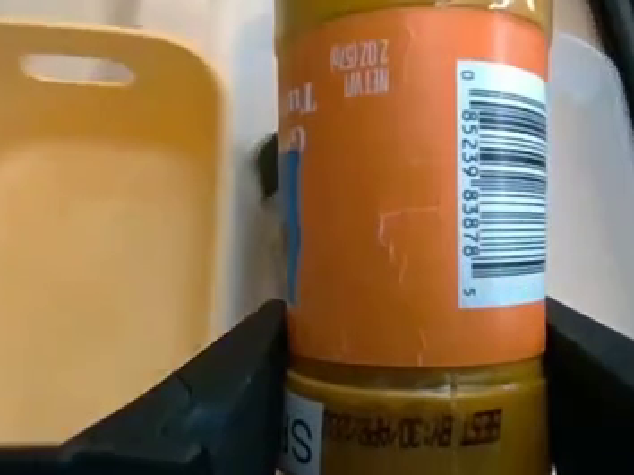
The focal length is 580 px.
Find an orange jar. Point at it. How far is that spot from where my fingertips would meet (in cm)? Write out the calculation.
Where the fingertips would meet: at (400, 332), depth: about 10.9 cm
Orange jar: at (411, 196), depth: about 7.7 cm
Forward = object depth - fingertip depth = 7.7 - 10.9 = -3.2 cm
Right of the fingertips: about -0.2 cm
Down from the fingertips: about -2.3 cm
Total distance = sqrt(forward^2 + right^2 + down^2) = sqrt((-3.2)^2 + (-0.2)^2 + (-2.3)^2) = 3.9 cm
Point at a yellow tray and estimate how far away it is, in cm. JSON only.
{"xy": [22, 251], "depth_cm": 20.6}
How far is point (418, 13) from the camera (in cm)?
7.7
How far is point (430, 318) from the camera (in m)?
0.077
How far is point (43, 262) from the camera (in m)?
0.205
